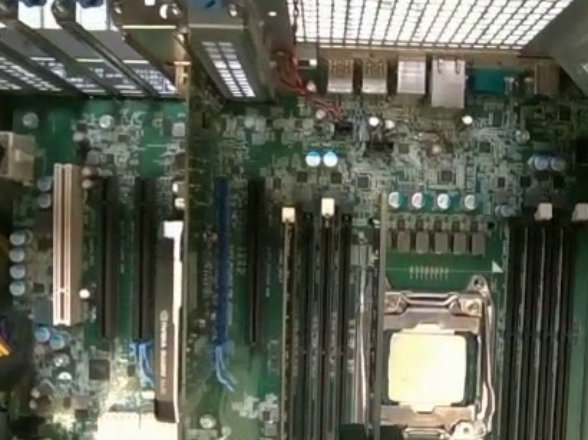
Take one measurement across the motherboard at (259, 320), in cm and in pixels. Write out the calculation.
Actual span: about 30.6 cm
Edge pixels: (33, 326), (585, 312)
Apparent span = sqrt((585 - 33)^2 + (326 - 312)^2) = 552 px
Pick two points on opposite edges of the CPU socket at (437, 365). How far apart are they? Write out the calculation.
Actual span: about 8.1 cm
Edge pixels: (437, 437), (439, 292)
Apparent span = sqrt((439 - 437)^2 + (437 - 292)^2) = 145 px
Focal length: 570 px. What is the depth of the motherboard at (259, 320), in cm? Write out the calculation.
Depth = focal length * actual span / apparent span = 570 * 30.6 / 552 = 31.6 cm
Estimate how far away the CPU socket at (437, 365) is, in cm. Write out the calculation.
Depth = focal length * actual span / apparent span = 570 * 8.1 / 145 = 31.8 cm
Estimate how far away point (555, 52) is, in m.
0.256
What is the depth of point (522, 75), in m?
0.300
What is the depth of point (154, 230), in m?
0.309
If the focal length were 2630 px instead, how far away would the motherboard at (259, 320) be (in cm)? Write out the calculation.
Depth = focal length * actual span / apparent span = 2630 * 30.6 / 552 = 145.8 cm
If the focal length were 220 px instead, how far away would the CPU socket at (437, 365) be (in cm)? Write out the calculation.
Depth = focal length * actual span / apparent span = 220 * 8.1 / 145 = 12.3 cm
